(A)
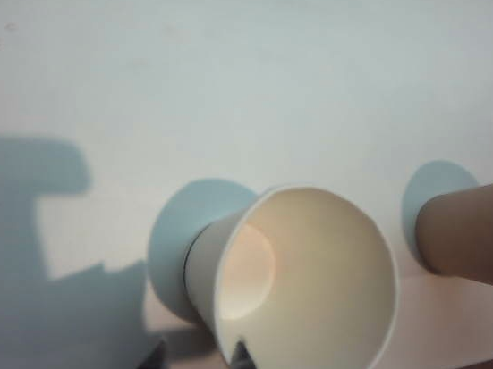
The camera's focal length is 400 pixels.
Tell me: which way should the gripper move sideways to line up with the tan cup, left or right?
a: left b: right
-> b
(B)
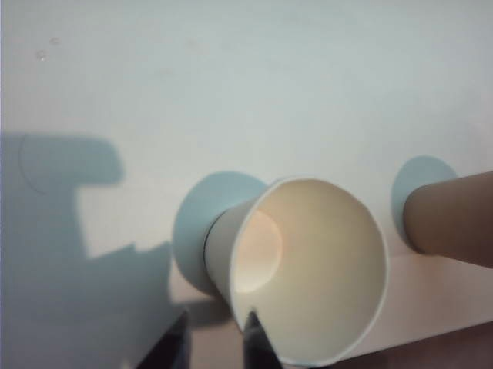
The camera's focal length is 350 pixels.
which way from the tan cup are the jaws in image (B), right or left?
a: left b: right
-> a
